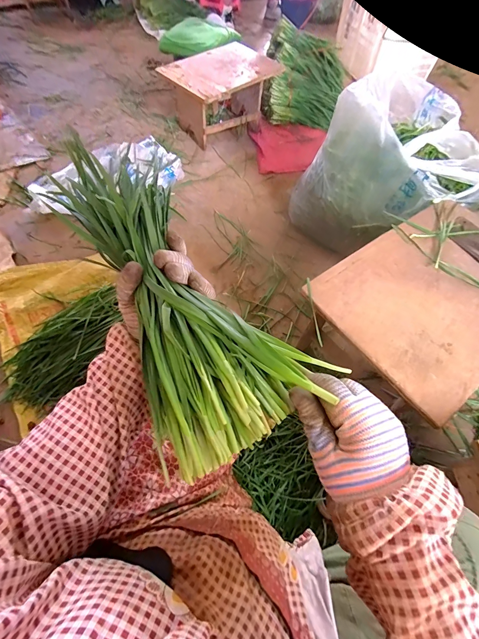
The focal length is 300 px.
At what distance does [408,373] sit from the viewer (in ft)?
1.783

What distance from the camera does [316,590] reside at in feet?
1.186

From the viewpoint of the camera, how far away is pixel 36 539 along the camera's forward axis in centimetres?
23.2

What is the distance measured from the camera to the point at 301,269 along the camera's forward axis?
1115mm

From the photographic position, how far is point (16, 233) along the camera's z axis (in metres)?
1.162

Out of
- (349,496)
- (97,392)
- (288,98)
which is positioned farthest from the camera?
(288,98)

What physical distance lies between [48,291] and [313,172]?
1023mm

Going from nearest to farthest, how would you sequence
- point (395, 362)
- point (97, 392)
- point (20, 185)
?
point (97, 392) < point (395, 362) < point (20, 185)

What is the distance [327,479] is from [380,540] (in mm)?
47

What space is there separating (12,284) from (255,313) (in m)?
0.795

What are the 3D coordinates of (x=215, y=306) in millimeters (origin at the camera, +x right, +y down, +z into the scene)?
(-22, -12, 274)

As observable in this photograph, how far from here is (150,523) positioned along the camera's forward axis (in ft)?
1.129

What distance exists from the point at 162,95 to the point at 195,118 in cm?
58.8

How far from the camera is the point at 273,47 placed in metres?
1.641

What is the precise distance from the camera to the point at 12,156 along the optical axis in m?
1.391

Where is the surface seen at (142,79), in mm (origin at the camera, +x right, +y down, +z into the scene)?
(-664, -1642, 2032)

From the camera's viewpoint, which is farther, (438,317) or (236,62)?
(236,62)

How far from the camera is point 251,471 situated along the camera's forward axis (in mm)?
734

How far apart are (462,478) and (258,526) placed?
36.7 centimetres

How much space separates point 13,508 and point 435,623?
1.003 feet

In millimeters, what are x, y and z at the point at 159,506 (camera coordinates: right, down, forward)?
(-97, 227, 360)

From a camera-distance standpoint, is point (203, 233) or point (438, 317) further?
point (203, 233)
